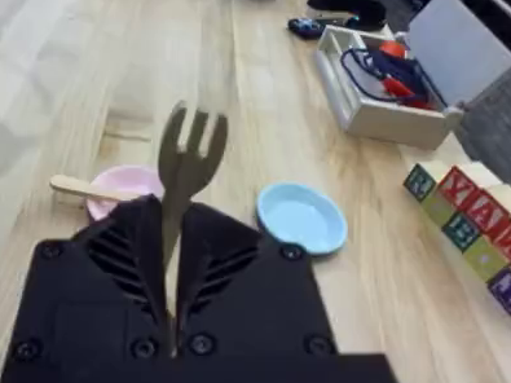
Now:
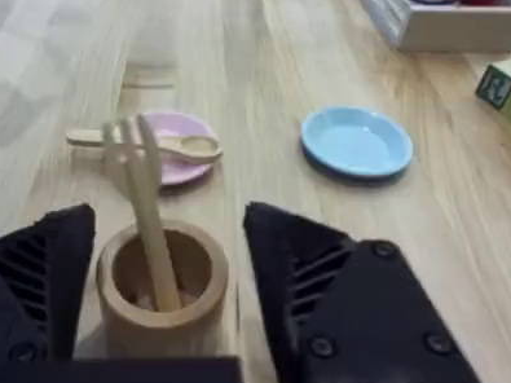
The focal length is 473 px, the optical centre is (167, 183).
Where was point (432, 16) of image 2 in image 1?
[377, 110]
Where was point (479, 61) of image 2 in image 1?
[410, 154]
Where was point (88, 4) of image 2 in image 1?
[76, 42]
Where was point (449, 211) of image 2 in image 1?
[369, 291]
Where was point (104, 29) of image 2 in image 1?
[89, 71]
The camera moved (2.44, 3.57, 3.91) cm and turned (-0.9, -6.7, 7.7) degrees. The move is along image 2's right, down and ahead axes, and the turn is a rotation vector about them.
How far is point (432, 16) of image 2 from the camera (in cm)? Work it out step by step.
Match in image 1: (377, 110)
Lens distortion: small
With the camera's turn undone = (377, 110) rotated by (0.9, 6.7, -7.7) degrees = (434, 65)
Parallax in y = 65 - 16 = 49 px
Pixels from centre = 65 - 183 = -118 px
Depth = (focal length * move down - pixels from centre * move ahead) / parallax = (473 * 3.57 - (-118) * 3.91) / 49 = (1688.61 - (-461.38)) / 49 = 2149.99 / 49 = 43.9 cm
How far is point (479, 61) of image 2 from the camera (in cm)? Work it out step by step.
Match in image 1: (410, 154)
Lens distortion: small
With the camera's turn undone = (410, 154) rotated by (0.9, 6.7, -7.7) degrees = (478, 106)
Parallax in y = 106 - 61 = 45 px
Pixels from centre = 106 - 183 = -77 px
Depth = (focal length * move down - pixels from centre * move ahead) / parallax = (473 * 3.57 - (-77) * 3.91) / 45 = (1688.61 - (-301.07)) / 45 = 1989.68 / 45 = 44.2 cm
